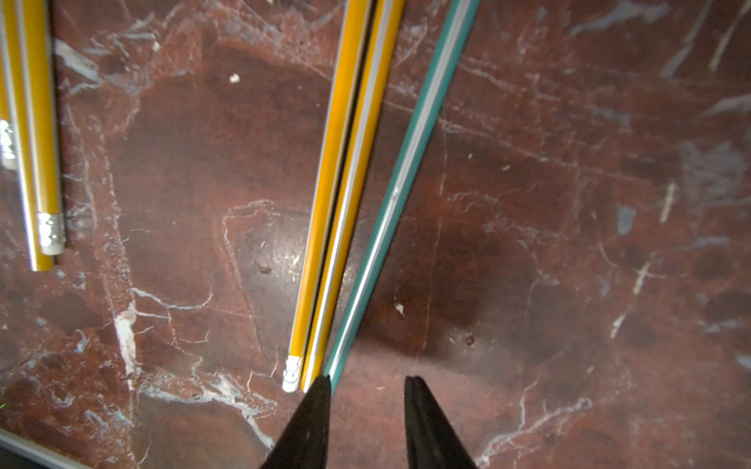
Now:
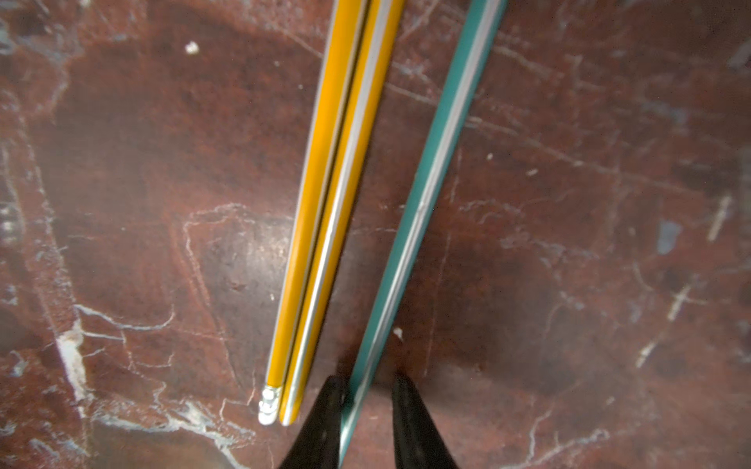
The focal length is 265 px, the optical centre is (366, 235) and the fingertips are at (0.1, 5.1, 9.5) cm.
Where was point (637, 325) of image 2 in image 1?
[607, 299]
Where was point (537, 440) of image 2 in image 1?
[527, 408]
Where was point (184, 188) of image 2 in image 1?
[224, 188]
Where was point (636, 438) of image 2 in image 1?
[617, 407]
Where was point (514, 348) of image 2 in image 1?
[500, 321]
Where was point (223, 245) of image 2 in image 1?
[254, 234]
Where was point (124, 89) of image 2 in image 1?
[181, 111]
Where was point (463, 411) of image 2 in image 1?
[459, 381]
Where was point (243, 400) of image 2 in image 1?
[267, 372]
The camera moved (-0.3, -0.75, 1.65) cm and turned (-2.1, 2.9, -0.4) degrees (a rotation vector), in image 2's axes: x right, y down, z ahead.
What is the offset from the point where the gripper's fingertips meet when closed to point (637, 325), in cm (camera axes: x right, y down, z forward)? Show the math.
Same point in image 1: (607, 299)
Lens distortion: small
Corrected for the turn = (607, 299) rotated by (2.1, -2.9, 0.4) degrees = (581, 288)
Parallax in x = 581 - 637 = -56 px
Pixels from centre = 581 - 366 = 215 px
Depth = (focal length * move right - pixels from centre * move ahead) / parallax = (265 * (-0.3) - 215 * 1.65) / (-56) = (-79.5 - 354.75) / (-56) = -434.25 / (-56) = 7.8 cm
Right of the camera ≈ 8.1 cm
Down from the camera ≈ 2.5 cm
Offset = (right, down, depth) - fingertips = (8.1, 2.5, 7.8) - (0.1, 5.1, 9.5) = (8.0, -2.6, -1.7) cm
Would closing now pinch that exact spot? no
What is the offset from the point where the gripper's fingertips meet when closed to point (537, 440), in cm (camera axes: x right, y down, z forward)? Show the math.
Same point in image 1: (527, 408)
Lens distortion: small
Corrected for the turn = (527, 408) rotated by (2.1, -2.9, 0.4) degrees = (505, 391)
Parallax in y = 391 - 440 = -49 px
Pixels from centre = 391 - 235 = 156 px
Depth = (focal length * move down - pixels from centre * move ahead) / parallax = (265 * (-0.75) - 156 * 1.65) / (-49) = (-198.75 - 257.4) / (-49) = -456.15 / (-49) = 9.3 cm
Right of the camera ≈ 6.1 cm
Down from the camera ≈ 6.7 cm
Offset = (right, down, depth) - fingertips = (6.1, 6.7, 9.3) - (0.1, 5.1, 9.5) = (6.0, 1.6, -0.2) cm
Would closing now pinch that exact spot? no
